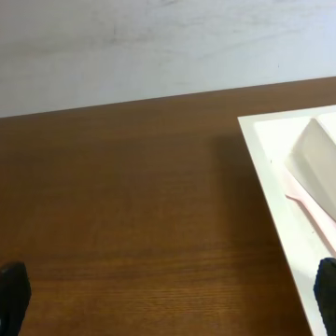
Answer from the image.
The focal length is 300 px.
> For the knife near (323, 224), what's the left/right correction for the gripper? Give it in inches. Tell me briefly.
5.8 inches right or so.
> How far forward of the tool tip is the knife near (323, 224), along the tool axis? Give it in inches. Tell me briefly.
It's 6.9 inches.
